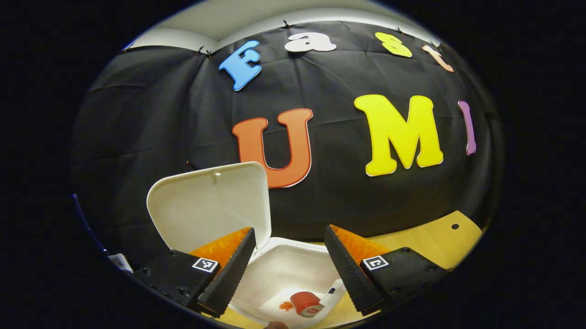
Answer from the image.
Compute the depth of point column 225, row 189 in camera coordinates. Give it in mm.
157

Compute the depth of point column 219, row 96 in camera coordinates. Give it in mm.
533

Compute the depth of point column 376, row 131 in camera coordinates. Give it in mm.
389

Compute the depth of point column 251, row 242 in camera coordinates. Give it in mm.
123

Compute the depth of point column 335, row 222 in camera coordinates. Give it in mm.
456

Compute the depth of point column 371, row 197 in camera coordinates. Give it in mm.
414

